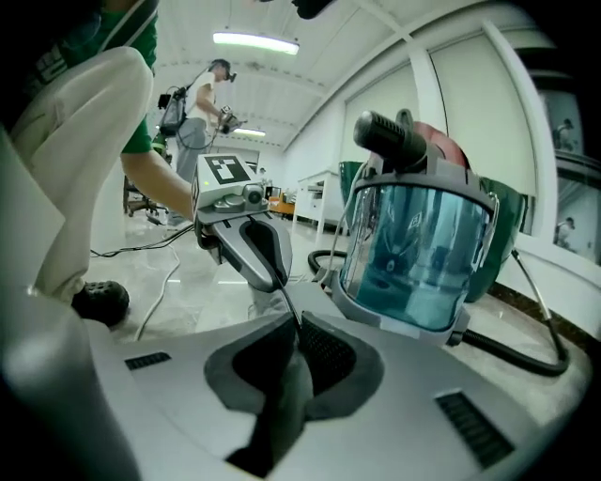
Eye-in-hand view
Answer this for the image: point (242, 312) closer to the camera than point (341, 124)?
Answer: yes
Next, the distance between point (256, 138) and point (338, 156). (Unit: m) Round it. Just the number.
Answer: 4.0
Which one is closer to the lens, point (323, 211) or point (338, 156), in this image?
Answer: point (323, 211)
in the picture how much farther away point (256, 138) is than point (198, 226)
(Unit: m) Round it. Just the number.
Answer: 4.3
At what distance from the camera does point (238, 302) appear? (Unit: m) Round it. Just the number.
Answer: 0.3
